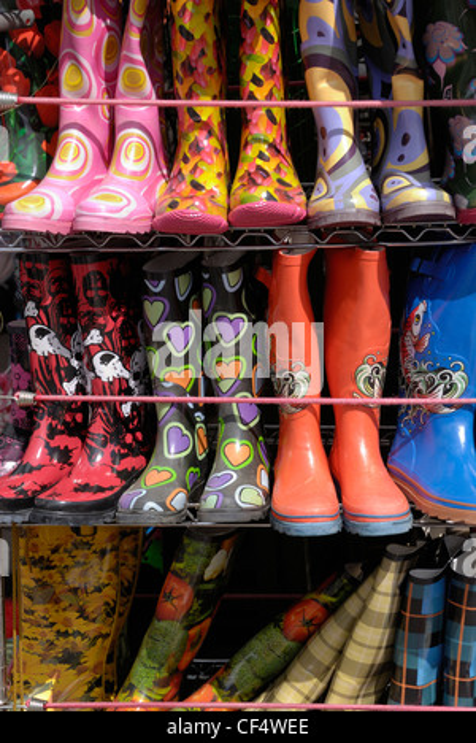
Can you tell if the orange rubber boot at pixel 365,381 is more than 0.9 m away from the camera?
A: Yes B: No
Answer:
A
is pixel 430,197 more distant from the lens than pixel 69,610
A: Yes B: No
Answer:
B
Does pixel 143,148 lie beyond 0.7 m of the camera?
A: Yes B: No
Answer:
A
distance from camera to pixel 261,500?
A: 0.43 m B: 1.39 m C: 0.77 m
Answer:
B
